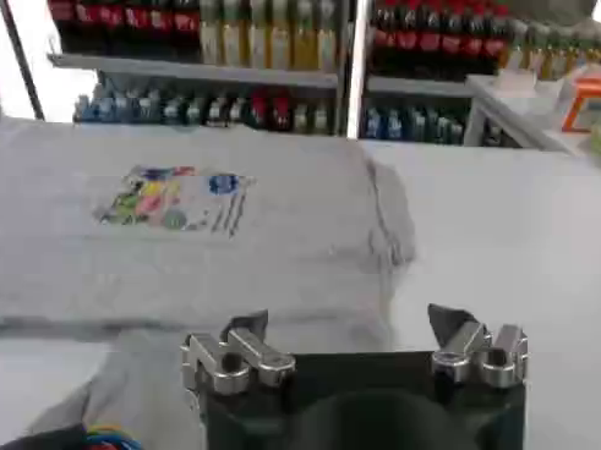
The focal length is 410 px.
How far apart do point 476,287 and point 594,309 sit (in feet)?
0.345

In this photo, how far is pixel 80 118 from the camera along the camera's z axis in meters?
1.419

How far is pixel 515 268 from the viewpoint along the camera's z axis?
0.381 meters

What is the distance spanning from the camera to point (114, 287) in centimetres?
34.4

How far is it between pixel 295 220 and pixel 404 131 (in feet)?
3.578

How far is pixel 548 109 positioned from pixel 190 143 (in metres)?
0.802

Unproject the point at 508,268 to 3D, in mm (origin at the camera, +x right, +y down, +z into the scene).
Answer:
(206, 43, 381)

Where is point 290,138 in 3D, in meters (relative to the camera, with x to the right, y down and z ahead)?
(-0.013, -0.134, 0.636)

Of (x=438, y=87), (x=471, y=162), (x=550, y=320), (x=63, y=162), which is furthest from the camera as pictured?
(x=438, y=87)

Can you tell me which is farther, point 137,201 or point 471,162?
point 471,162

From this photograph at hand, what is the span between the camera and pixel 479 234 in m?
0.431

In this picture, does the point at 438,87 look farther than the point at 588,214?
Yes

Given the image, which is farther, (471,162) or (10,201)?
(471,162)

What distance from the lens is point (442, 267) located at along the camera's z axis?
0.380 meters

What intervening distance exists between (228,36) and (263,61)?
0.126 metres

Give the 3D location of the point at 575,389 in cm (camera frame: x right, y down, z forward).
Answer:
(19.6, 11.7, 26.6)

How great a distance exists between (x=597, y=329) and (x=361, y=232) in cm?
23.0

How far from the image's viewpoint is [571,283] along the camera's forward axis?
0.365 meters

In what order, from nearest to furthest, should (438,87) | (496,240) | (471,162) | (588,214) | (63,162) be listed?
1. (496,240)
2. (588,214)
3. (63,162)
4. (471,162)
5. (438,87)

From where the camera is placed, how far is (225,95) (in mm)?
1534

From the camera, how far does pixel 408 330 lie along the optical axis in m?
0.312

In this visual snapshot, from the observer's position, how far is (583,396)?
0.857 feet

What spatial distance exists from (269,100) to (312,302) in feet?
4.000
